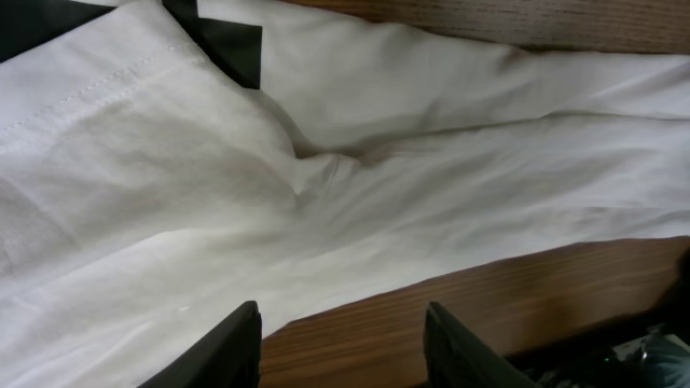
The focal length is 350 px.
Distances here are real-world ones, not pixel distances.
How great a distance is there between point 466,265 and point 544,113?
118 millimetres

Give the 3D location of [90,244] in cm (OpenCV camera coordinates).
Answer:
(-11.6, 2.2, 15.8)

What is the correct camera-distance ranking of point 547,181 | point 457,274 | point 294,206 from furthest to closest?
point 457,274 > point 547,181 > point 294,206

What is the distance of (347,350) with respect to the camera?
0.29 m

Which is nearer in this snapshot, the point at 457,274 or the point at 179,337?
the point at 179,337

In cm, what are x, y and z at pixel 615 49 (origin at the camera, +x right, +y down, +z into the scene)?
(15.2, -8.2, 19.5)

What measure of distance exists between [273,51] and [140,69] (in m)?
0.05

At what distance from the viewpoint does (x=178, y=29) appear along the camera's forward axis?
0.12m

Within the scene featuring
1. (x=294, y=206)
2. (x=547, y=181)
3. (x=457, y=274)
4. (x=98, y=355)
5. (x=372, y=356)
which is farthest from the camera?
(x=372, y=356)

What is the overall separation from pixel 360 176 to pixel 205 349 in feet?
0.41

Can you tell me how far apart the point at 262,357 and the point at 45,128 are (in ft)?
0.66

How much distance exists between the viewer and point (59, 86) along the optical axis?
121 millimetres

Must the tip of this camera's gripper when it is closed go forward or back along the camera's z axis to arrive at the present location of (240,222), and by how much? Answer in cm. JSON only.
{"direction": "forward", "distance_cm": 7.8}

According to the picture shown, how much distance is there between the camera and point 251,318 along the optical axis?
0.09m

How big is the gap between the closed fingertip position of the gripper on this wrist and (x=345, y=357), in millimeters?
229

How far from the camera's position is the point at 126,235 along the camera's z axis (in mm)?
161

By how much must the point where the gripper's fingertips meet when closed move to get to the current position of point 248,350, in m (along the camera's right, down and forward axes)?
(-0.022, 0.003, -0.012)

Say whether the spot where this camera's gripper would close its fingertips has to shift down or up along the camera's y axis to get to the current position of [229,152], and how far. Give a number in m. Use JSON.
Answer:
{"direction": "up", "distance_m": 0.053}

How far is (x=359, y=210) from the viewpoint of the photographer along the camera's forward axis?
19.2 centimetres

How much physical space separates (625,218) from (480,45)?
0.23 meters

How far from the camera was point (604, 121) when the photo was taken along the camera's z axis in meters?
0.22

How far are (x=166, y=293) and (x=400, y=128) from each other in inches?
5.97

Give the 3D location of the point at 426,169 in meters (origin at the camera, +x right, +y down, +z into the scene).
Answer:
(0.045, -0.014, 0.195)

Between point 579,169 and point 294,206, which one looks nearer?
point 294,206

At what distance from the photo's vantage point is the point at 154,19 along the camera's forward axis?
11.9 cm

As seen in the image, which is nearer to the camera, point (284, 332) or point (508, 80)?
point (508, 80)

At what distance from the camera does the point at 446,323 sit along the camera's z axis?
0.08m
